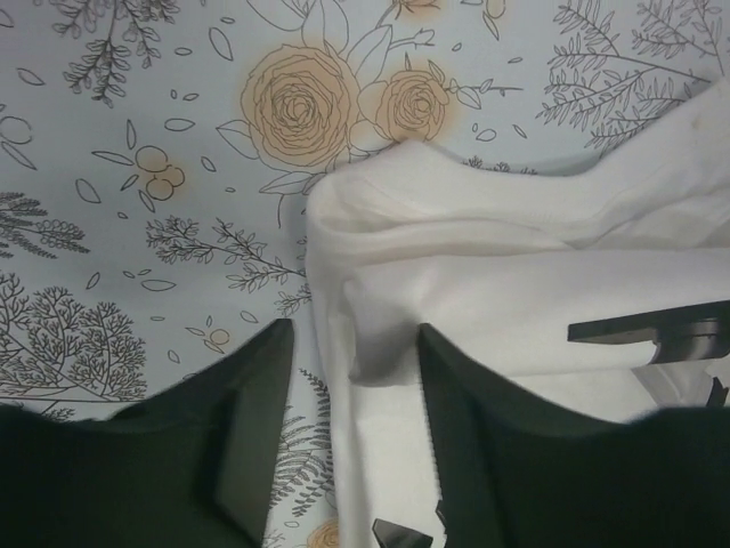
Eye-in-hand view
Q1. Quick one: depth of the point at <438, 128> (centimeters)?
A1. 16.7 centimeters from the camera.

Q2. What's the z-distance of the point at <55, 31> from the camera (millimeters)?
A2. 122 millimeters.

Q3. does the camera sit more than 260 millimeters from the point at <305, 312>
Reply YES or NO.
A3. NO.

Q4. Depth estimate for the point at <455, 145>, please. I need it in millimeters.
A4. I'd say 172 millimeters.

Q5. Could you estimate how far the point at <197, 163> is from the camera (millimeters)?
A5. Somewhere near 148 millimeters.

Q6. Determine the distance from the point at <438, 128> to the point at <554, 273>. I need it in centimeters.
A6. Best guess: 6.9 centimeters.

